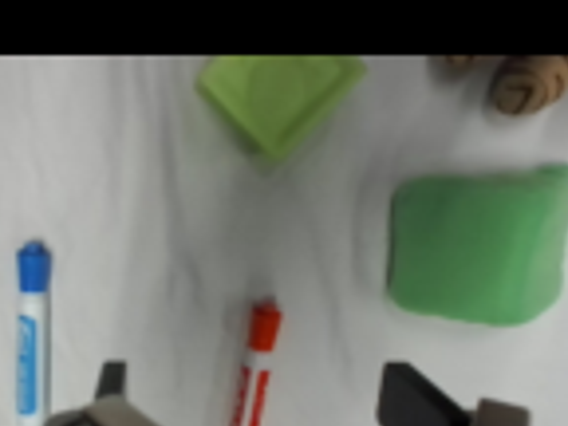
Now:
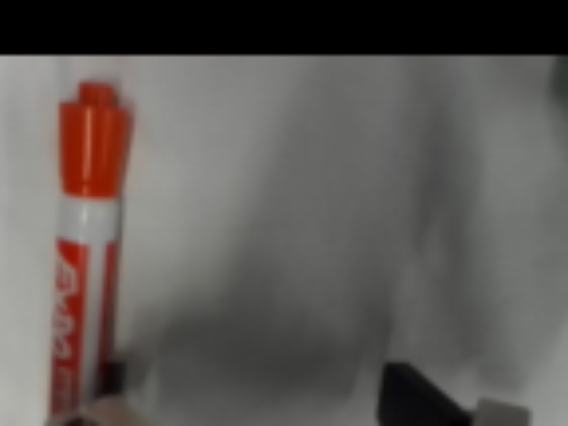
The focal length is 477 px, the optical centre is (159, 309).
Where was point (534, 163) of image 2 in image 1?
[372, 326]
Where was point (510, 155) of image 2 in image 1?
[361, 323]
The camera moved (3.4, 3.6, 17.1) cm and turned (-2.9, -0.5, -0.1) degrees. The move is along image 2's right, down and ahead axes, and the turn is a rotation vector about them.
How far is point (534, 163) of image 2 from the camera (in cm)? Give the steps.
In image 1: (372, 326)
Lens distortion: small
Without the rotation = (372, 326) rotated by (2.9, 0.5, 0.1) degrees = (377, 302)
Shift in x = 377 − 534 = -157 px
Pixels from centre = 377 − 159 = 218 px
Depth = (focal length × move right − pixels from centre × move ahead) ÷ shift = (477 × 3.4 − 218 × 17.1) ÷ (-157) = (1621.8 − 3727.8) ÷ (-157) = -2106 ÷ (-157) = 13.4 cm
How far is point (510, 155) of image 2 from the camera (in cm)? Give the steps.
In image 1: (361, 323)
Lens distortion: small
Without the rotation = (361, 323) rotated by (2.9, 0.5, 0.1) degrees = (366, 299)
Shift in x = 366 − 510 = -144 px
Pixels from centre = 366 − 159 = 207 px
Depth = (focal length × move right − pixels from centre × move ahead) ÷ shift = (477 × 3.4 − 207 × 17.1) ÷ (-144) = (1621.8 − 3539.7) ÷ (-144) = -1917.9 ÷ (-144) = 13.3 cm
